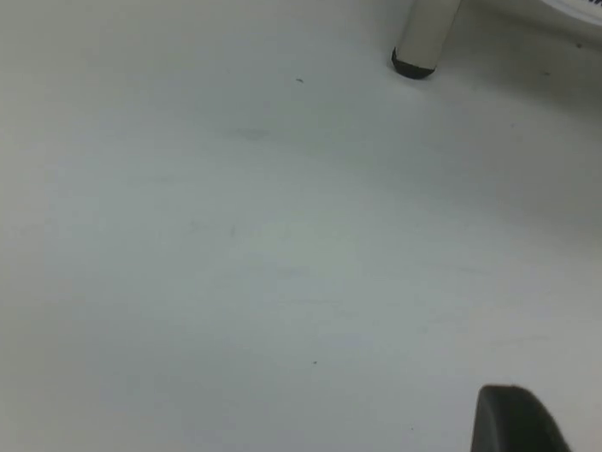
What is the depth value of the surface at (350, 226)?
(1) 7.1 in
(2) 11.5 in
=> 2
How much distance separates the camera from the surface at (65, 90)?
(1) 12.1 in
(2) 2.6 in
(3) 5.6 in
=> 1
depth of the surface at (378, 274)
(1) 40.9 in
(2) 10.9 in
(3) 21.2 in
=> 2
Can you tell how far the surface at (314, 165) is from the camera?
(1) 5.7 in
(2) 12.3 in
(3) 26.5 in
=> 2
